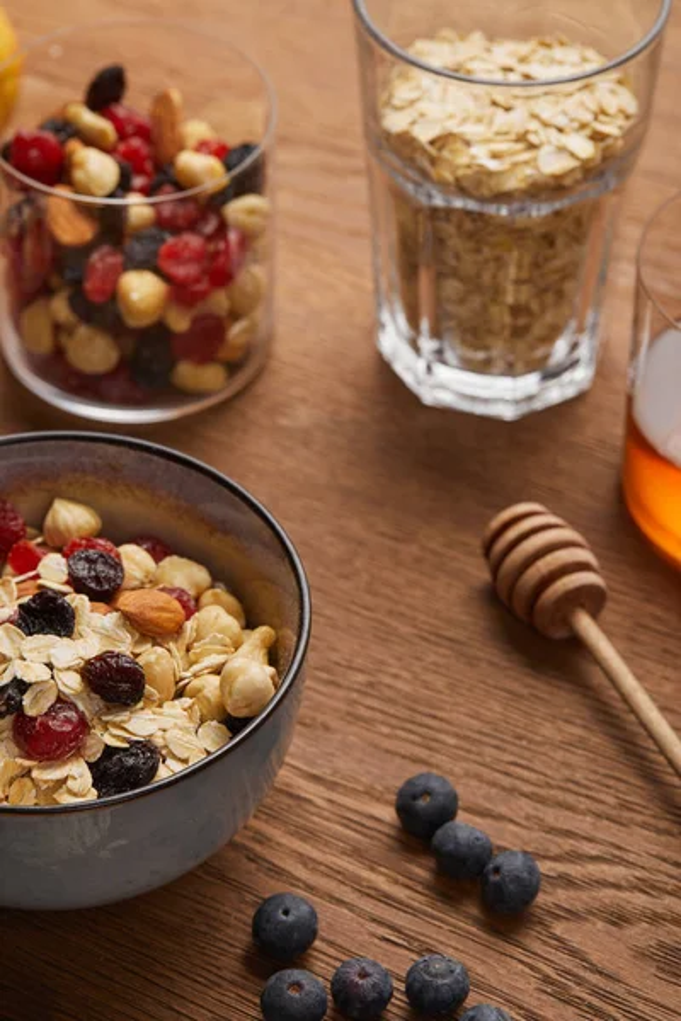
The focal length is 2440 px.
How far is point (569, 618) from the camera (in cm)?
57.6
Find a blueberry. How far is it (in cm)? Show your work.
Location: (285, 926)
Opposite edges: (280, 958), (291, 894)
Span in the image = sqrt((291 - 280)**2 + (958 - 894)**2) = 65 px
Actual span ~ 1.4 cm
Depth = focal length * actual span / span in the image = 2440 * 1.4 / 65 = 52.6 cm
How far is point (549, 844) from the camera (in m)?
0.54
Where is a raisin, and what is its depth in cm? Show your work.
Location: (125, 768)
Opposite edges: (94, 783), (159, 752)
Span in the image = sqrt((159 - 94)**2 + (783 - 752)**2) = 72 px
Actual span ~ 1.5 cm
Depth = focal length * actual span / span in the image = 2440 * 1.5 / 72 = 50.8 cm
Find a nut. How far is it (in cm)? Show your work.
Location: (167, 125)
Opposite edges: (164, 164), (167, 89)
Span in the image = sqrt((167 - 164)**2 + (164 - 89)**2) = 75 px
Actual span ~ 1.9 cm
Depth = focal length * actual span / span in the image = 2440 * 1.9 / 75 = 61.8 cm
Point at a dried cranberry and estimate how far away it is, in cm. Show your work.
Location: (51, 732)
Opposite edges: (14, 741), (87, 724)
Span in the image = sqrt((87 - 14)**2 + (741 - 724)**2) = 75 px
Actual span ~ 1.5 cm
Depth = focal length * actual span / span in the image = 2440 * 1.5 / 75 = 48.8 cm
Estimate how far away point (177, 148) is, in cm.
62.9
